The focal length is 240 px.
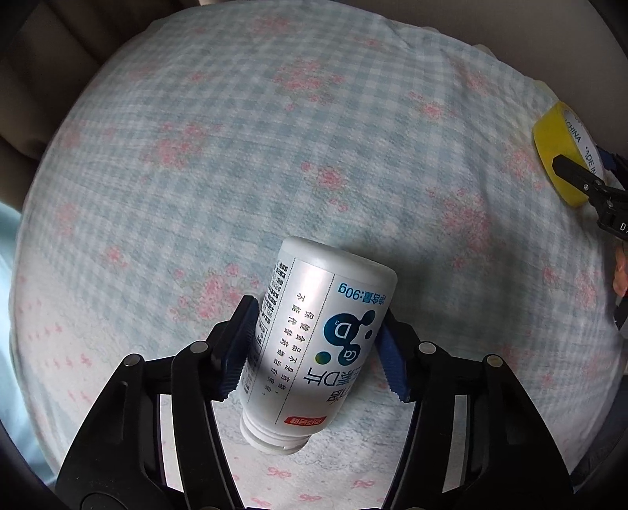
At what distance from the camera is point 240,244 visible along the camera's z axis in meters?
0.16

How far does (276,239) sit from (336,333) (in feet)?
0.28

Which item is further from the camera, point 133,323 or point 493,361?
point 133,323

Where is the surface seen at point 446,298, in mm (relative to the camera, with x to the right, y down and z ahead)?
(87, 36, 141)

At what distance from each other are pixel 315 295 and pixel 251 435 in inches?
3.55

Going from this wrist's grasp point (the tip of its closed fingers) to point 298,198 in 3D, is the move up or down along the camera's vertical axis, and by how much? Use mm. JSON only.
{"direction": "up", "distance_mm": 65}

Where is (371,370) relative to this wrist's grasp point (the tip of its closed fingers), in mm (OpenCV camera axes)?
(36, 46, 5)

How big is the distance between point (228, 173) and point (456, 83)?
237 mm

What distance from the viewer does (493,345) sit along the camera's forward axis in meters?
0.13

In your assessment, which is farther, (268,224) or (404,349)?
(268,224)

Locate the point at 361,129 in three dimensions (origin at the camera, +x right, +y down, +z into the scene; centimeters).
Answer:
(3.6, -8.8, 16.9)

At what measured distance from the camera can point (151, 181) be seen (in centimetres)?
17.3

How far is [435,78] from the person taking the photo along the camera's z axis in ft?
0.58

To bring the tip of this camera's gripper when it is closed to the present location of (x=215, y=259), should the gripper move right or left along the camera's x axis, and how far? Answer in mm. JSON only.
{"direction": "left", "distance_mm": 68}

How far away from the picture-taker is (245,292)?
151 millimetres

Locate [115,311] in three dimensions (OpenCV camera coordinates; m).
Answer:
(-0.176, 0.059, 0.154)

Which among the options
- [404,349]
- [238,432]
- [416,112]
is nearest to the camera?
[404,349]

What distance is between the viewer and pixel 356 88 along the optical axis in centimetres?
17.8

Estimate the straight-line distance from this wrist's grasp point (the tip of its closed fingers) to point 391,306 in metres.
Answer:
0.05

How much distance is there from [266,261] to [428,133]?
0.520 feet

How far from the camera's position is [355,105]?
0.570 ft

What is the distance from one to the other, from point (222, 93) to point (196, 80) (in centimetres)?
5.1

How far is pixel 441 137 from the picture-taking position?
0.537 feet

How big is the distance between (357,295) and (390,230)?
0.256ft

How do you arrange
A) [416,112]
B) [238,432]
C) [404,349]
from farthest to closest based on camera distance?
[416,112] → [238,432] → [404,349]

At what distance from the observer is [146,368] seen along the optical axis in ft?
0.22

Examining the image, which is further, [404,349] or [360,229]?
[360,229]
